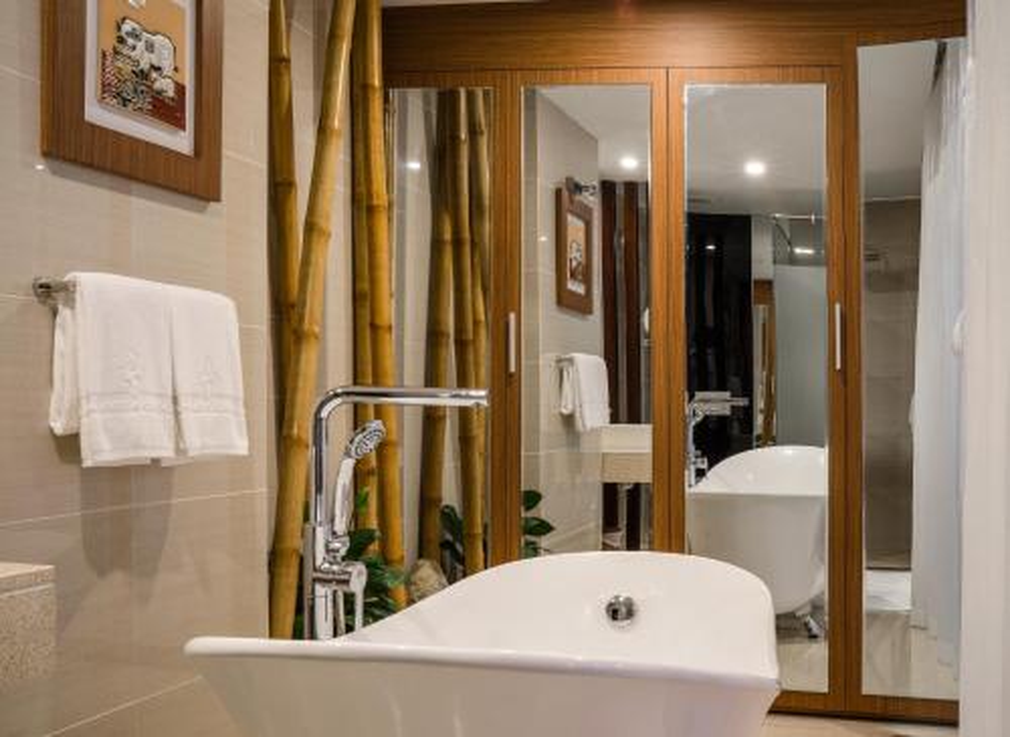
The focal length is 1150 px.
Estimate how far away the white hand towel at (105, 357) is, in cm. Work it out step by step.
Edges: (104, 273), (115, 466)
Physical size ≈ 32.8 cm
Apparent size = √((115 − 104)² + (466 − 273)²) = 193 px
Distance = focal length × physical size ÷ apparent size = 1150 × 32.8 ÷ 193 = 195.4 cm
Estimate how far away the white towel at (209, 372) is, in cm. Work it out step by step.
Edges: (197, 288), (211, 457)
Physical size ≈ 32.5 cm
Apparent size = √((211 − 197)² + (457 − 288)²) = 170 px
Distance = focal length × physical size ÷ apparent size = 1150 × 32.5 ÷ 170 = 219.9 cm
